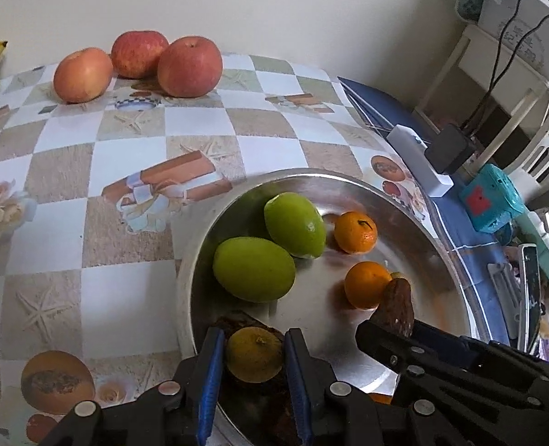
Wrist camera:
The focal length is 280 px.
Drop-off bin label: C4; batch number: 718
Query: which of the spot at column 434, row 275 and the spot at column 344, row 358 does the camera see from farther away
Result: The spot at column 434, row 275 is further.
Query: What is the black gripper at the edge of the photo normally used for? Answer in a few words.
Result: Grasping and picking up objects
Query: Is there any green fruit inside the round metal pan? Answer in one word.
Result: Yes
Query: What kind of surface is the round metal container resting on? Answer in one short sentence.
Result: It is resting on a table covered with a patterned, checkered cloth.
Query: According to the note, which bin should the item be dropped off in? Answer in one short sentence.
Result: The item should go in bin C4.
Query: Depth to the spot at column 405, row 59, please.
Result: About 478 millimeters from the camera.
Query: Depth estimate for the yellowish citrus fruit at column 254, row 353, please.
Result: About 102 millimeters.
